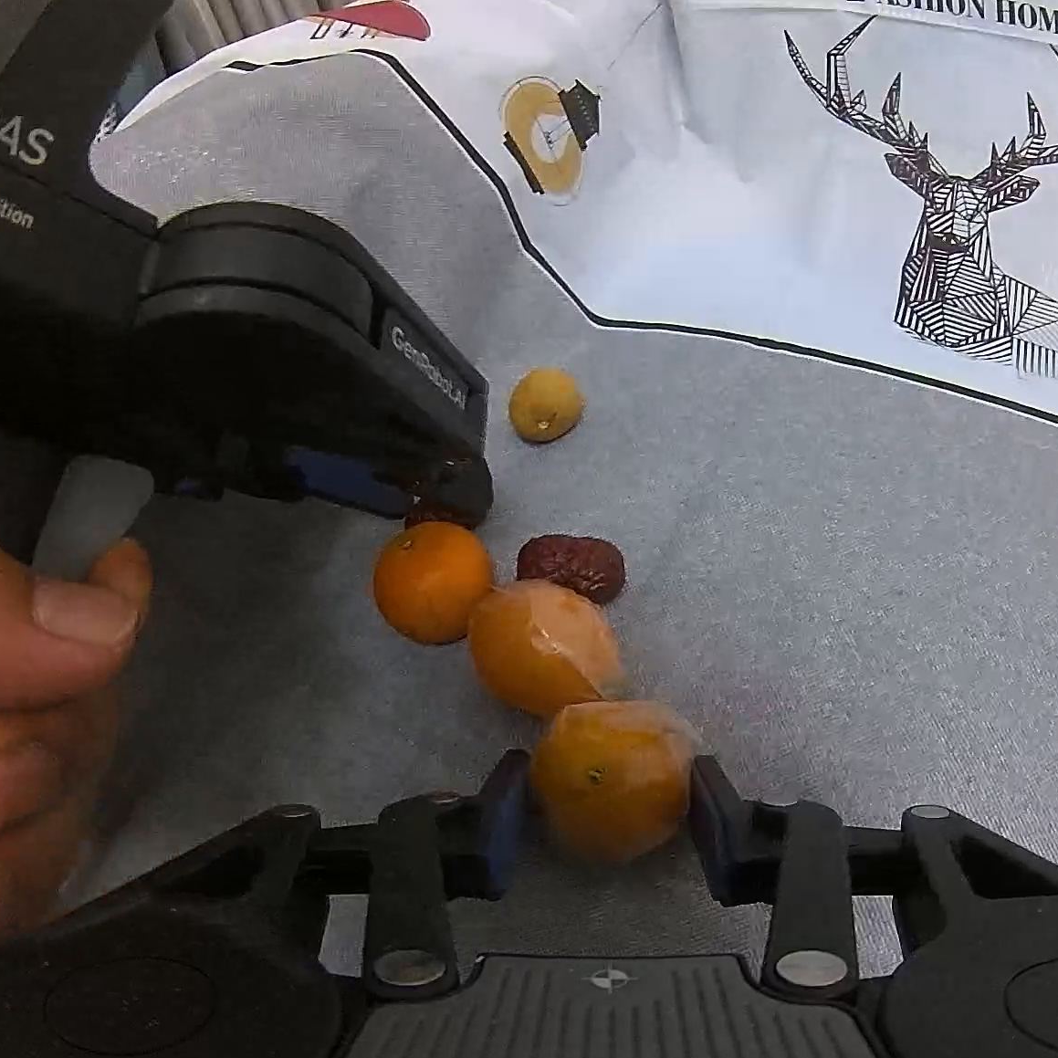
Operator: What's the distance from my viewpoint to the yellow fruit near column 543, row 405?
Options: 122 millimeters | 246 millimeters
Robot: 246 millimeters
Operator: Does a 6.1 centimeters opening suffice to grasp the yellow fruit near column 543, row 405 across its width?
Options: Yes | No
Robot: Yes
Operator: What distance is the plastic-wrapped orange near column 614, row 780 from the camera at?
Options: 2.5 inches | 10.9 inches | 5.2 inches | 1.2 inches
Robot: 5.2 inches
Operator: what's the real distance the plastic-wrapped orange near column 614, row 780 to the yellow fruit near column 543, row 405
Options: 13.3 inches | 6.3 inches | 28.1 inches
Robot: 6.3 inches
